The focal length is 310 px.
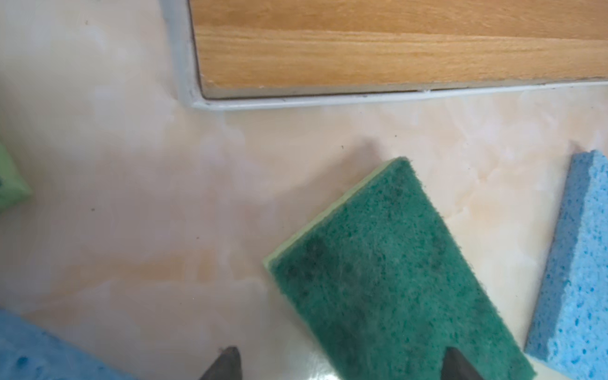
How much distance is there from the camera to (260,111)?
13.4cm

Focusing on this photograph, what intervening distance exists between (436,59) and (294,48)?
0.069 m

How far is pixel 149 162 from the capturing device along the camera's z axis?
122 millimetres

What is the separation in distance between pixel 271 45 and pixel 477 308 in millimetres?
132

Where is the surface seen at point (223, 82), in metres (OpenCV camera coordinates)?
(-0.028, -0.037, 0.118)

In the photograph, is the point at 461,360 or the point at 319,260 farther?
the point at 319,260

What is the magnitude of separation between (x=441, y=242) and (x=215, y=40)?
0.375ft

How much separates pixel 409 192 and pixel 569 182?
12.7 cm

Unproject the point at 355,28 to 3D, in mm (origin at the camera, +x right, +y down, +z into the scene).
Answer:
(23, -65, 133)

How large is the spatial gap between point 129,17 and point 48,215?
7.2 centimetres

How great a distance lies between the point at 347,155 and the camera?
0.142 m

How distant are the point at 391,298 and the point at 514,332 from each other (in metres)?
0.096

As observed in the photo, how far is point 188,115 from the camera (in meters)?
0.127

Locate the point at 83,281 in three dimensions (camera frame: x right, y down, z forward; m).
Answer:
(-0.073, 0.028, 0.114)

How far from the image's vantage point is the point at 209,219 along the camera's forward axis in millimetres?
125

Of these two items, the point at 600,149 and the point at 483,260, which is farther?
the point at 600,149

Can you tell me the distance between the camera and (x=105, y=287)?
0.116m

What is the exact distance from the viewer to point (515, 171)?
0.548 feet

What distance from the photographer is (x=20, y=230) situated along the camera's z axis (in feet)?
0.366

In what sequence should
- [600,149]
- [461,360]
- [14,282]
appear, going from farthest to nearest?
1. [600,149]
2. [14,282]
3. [461,360]

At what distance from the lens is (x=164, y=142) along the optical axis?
124mm

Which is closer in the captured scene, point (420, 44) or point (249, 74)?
point (249, 74)

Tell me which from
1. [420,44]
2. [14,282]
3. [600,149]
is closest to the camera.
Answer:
[14,282]
